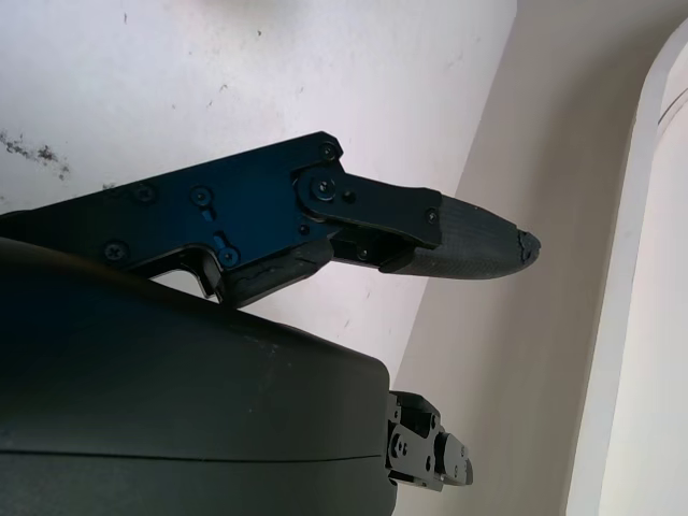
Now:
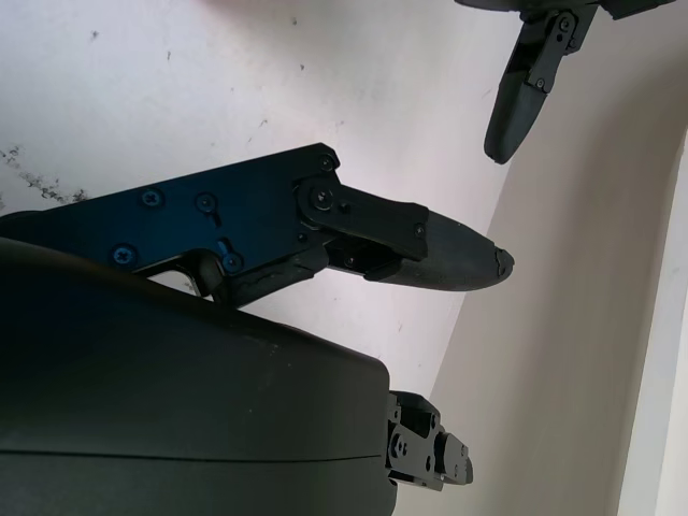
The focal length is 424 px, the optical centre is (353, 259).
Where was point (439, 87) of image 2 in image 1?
[400, 58]
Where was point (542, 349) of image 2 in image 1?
[509, 314]
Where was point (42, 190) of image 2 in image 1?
[7, 145]
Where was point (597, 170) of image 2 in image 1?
[559, 141]
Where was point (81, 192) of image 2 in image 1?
[46, 148]
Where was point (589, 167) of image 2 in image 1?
[552, 138]
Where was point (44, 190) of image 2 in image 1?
[9, 145]
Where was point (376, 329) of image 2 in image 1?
[346, 294]
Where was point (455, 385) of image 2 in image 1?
[427, 350]
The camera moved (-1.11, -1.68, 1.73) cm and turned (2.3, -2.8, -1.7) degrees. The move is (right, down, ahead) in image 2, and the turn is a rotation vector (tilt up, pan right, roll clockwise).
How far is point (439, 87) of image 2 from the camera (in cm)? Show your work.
In image 1: (400, 58)
Lens distortion: small
Corrected for the turn = (400, 58) rotated by (-2.3, 2.8, 1.7) degrees = (426, 79)
Disparity in x = 426 − 439 = -13 px
Pixels from centre = 426 − 353 = 73 px
Depth = (focal length × move right − pixels from centre × move ahead) / disparity = (424 × (-1.11) − 73 × 1.73) / (-13) = (-470.64 − 126.29) / (-13) = -596.93 / (-13) = 45.9 cm
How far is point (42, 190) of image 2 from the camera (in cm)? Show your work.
In image 1: (7, 145)
Lens distortion: small
Corrected for the turn = (7, 145) rotated by (-2.3, 2.8, 1.7) degrees = (47, 158)
Disparity in y = 158 − 190 = -32 px
Pixels from centre = 158 − 259 = -101 px
Depth = (focal length × move down − pixels from centre × move ahead) / disparity = (424 × (-1.68) − (-101) × 1.73) / (-32) = (-712.32 − (-174.73)) / (-32) = -537.59 / (-32) = 16.8 cm
